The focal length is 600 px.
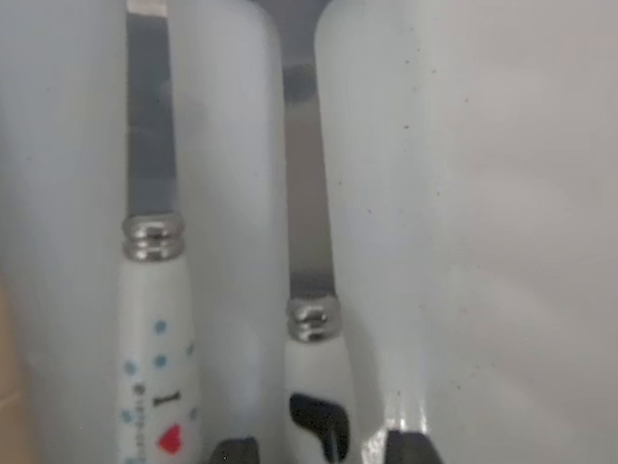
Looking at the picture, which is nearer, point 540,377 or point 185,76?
point 185,76

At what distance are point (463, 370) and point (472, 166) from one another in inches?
1.37

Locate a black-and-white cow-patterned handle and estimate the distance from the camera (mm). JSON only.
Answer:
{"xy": [318, 415], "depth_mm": 97}

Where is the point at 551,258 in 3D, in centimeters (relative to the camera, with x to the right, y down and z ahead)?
(4.4, 0.4, 11.3)

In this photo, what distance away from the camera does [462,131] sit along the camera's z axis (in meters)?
0.104

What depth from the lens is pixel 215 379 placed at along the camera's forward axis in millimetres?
103

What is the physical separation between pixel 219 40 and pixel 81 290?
4.1cm

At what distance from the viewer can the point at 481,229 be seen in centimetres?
11.0

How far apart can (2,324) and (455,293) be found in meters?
0.073

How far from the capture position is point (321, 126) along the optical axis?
0.323 ft

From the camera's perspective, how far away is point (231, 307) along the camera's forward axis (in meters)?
0.101

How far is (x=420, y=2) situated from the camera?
97 millimetres

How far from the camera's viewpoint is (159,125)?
89 millimetres

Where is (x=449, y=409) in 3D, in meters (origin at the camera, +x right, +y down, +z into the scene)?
(0.025, 0.029, 0.116)

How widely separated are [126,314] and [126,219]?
0.013 meters

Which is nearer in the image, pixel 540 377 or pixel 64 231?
pixel 64 231

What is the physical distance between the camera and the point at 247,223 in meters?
0.099
